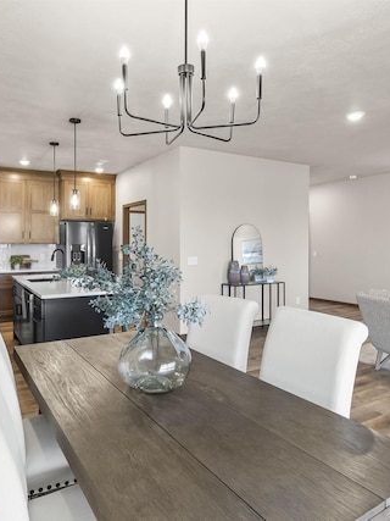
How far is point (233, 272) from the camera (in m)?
5.371
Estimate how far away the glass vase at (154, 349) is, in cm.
150.6
